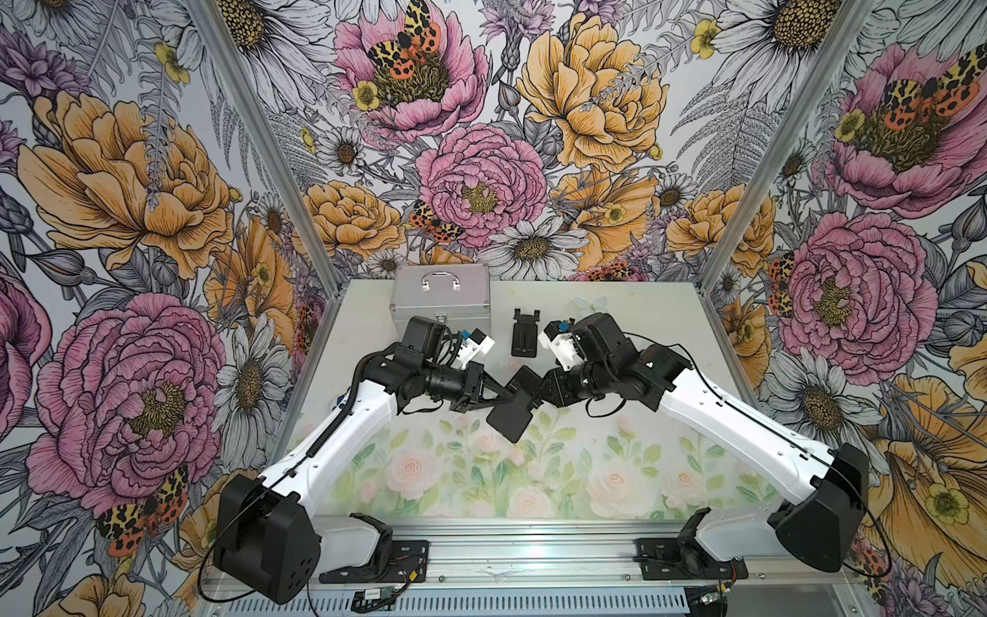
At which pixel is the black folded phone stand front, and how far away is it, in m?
(525, 332), 1.029 m
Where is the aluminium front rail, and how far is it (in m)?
(486, 560), 0.771 m
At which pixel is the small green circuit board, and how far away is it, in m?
(382, 596), 0.715 m
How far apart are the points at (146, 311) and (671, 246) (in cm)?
122.1
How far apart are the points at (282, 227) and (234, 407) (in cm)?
46.5
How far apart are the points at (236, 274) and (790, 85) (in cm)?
125.5
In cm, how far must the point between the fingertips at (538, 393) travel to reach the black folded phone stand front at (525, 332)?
29.5
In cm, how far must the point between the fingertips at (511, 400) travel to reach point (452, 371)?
12.2
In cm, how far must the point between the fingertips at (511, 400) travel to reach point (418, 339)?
20.7
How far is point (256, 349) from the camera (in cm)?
89.1
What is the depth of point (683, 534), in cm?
66.7
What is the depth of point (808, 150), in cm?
86.2
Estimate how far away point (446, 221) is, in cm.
110.1
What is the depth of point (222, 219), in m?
0.785
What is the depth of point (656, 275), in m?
1.268
